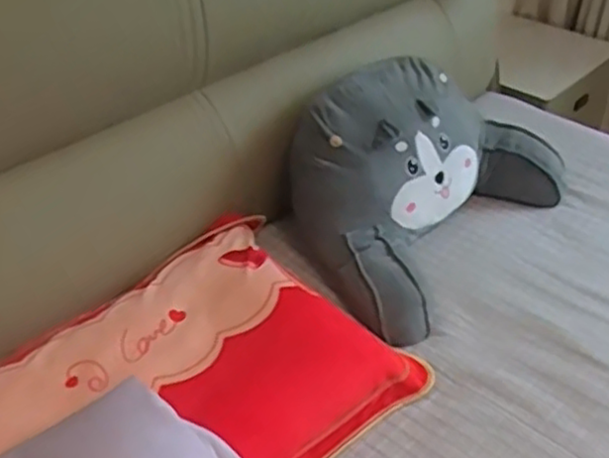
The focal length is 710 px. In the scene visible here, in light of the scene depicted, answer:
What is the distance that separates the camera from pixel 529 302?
50.21 inches

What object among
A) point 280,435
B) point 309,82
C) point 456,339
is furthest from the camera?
point 309,82

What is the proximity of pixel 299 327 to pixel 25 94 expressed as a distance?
1.866 ft

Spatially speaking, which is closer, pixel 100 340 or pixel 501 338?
pixel 100 340

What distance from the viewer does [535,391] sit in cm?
110.9

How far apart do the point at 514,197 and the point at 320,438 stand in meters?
0.722

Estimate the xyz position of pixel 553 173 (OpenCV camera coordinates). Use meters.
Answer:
(0.531, -0.117, 1.518)

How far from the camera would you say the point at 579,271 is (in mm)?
1376

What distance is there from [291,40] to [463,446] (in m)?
0.812

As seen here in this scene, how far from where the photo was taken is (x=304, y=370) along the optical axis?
107.2 centimetres

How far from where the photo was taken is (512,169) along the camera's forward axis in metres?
1.500

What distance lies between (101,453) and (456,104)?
0.932 metres

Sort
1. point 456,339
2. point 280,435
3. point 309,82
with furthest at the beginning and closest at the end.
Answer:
point 309,82, point 456,339, point 280,435

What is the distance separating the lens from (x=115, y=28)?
1116 mm

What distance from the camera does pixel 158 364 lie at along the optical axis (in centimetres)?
104.5

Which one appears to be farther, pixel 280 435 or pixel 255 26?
pixel 255 26

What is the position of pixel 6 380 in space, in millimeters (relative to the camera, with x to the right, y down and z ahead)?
(-416, 211, 1001)

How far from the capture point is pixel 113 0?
3.544 feet

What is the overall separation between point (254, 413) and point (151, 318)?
0.718 feet

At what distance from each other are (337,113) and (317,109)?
37 millimetres

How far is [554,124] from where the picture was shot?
1.649m

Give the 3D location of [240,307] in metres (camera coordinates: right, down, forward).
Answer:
(-0.101, 0.123, 1.118)

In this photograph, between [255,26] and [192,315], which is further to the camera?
[255,26]
